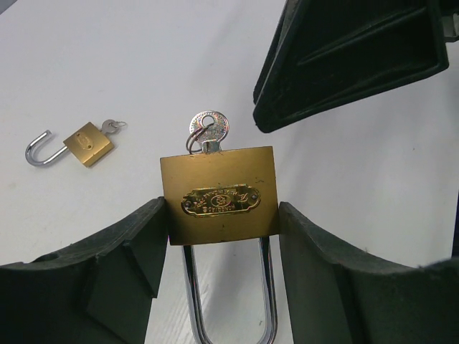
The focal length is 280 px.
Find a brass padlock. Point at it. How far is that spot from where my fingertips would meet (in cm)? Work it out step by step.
Where the fingertips would meet: pixel (223, 205), depth ≈ 15.0 cm
Brass padlock: pixel (220, 193), depth ≈ 13.4 cm
Ahead = object depth - fingertip depth = 13.4 - 15.0 = -1.6 cm
Right of the fingertips ≈ -0.1 cm
Down from the fingertips ≈ -0.7 cm
Straight-line distance = sqrt(ahead^2 + right^2 + down^2) = sqrt((-1.6)^2 + (-0.1)^2 + (-0.7)^2) = 1.7 cm
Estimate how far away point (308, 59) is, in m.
0.12
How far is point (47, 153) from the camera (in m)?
0.33
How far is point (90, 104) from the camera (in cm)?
36.3
